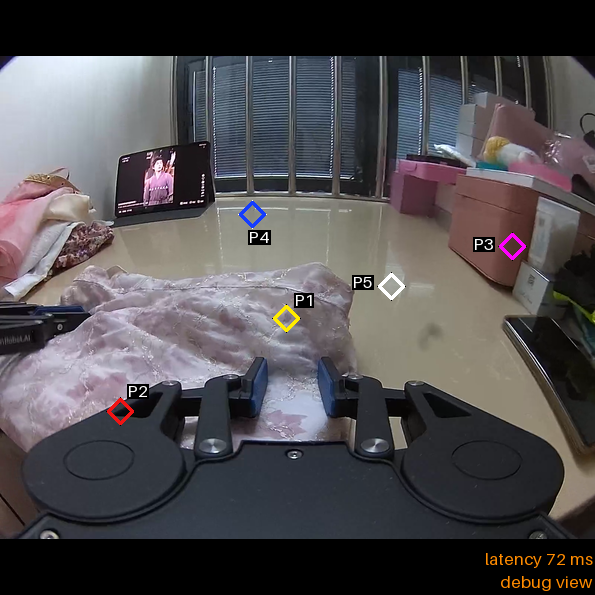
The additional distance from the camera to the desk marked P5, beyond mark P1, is 14.4 cm.
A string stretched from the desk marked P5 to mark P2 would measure 27.9 cm.
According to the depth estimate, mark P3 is 25.5 cm from the camera.
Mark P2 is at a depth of 6.5 cm.
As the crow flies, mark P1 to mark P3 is 30.1 cm.
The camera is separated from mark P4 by 58.8 cm.
